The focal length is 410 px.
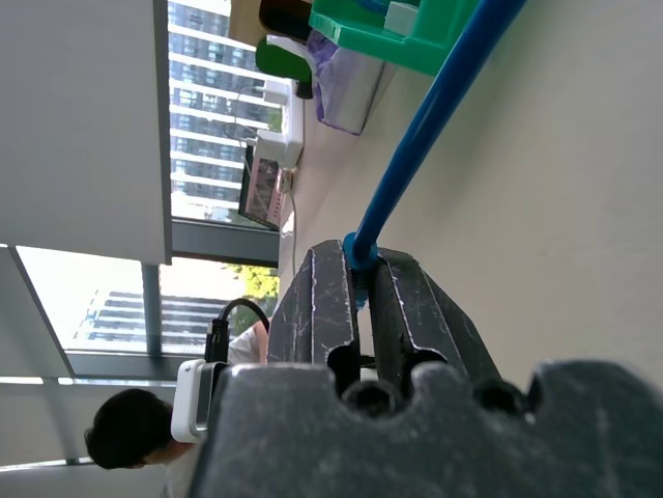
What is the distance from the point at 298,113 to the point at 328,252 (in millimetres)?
645

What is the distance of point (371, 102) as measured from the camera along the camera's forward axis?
36.6cm

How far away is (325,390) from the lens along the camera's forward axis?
0.165 ft

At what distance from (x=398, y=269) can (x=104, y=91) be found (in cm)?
93.2

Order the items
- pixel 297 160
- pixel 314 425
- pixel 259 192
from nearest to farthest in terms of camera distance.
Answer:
pixel 314 425
pixel 297 160
pixel 259 192

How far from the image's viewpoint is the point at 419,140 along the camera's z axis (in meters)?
0.07

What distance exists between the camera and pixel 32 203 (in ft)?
3.41

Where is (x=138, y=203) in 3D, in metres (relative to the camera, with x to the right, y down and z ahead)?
(-0.508, -0.122, 1.081)

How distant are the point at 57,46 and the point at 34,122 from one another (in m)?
0.20

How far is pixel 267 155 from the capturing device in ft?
2.23

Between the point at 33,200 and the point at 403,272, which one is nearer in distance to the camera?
the point at 403,272

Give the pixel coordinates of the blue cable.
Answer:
[429, 125]

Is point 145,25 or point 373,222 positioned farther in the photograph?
point 145,25

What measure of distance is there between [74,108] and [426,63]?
87.5 centimetres

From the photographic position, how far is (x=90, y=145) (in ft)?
3.01

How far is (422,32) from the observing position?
20.7cm

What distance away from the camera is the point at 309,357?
6.1 centimetres

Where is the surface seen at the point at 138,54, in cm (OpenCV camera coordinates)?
(-36.3, -37.3, 76.9)
